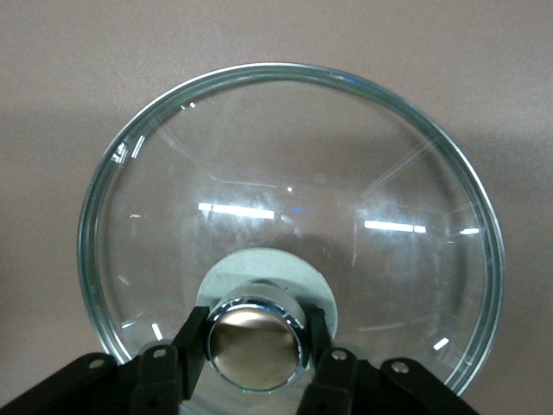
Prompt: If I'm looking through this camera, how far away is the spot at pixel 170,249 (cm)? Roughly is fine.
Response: 20 centimeters

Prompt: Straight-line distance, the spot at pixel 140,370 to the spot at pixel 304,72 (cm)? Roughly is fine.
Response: 15 centimeters

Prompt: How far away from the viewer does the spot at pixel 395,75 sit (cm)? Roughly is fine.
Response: 17 centimeters

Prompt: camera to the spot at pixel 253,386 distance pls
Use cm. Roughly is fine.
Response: 13 centimeters

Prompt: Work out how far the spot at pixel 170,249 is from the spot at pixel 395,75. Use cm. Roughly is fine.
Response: 16 centimeters

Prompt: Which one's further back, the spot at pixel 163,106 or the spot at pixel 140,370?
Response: the spot at pixel 163,106

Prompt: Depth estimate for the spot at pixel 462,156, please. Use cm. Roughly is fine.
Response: 17 centimeters

